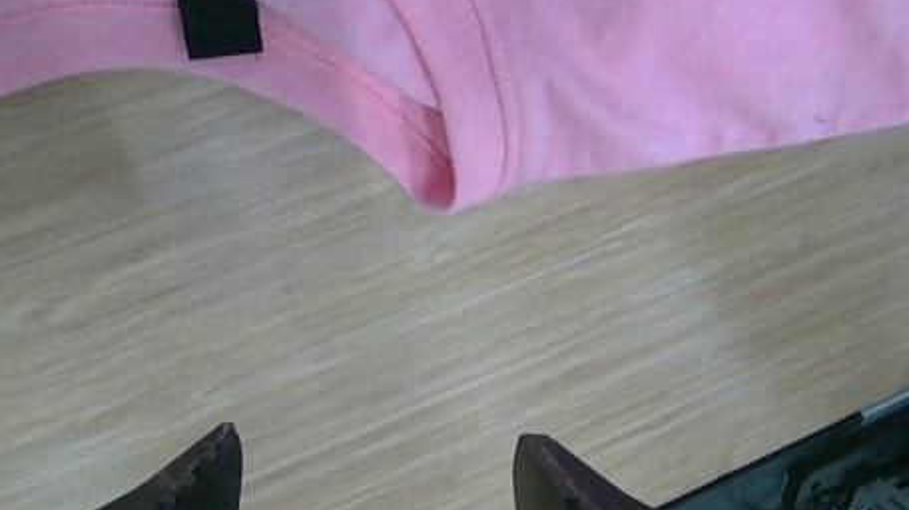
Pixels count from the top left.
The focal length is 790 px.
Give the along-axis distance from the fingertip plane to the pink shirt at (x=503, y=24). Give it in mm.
88
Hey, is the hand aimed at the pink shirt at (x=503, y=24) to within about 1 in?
no
